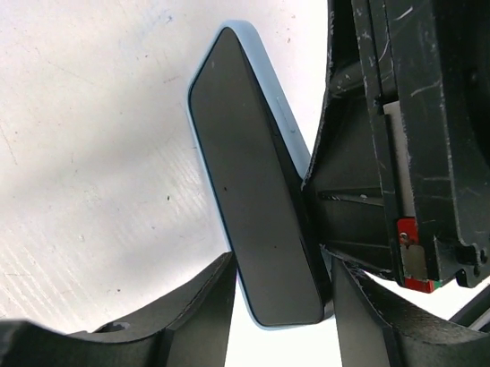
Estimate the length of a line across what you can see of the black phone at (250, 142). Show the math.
Actual size ≈ 14.2 cm
Edge pixels: (217, 35), (307, 323)
Size in pixels = √((307 - 217)² + (323 - 35)²) = 302 px
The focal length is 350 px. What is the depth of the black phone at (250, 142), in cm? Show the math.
Depth = focal length · actual size / size in pixels = 350 · 14.2 / 302 = 16.5 cm
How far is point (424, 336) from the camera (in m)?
0.065
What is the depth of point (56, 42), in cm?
19.2
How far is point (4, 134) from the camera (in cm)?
18.6
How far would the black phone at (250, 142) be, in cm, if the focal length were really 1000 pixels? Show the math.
Depth = focal length · actual size / size in pixels = 1000 · 14.2 / 302 = 47.0 cm
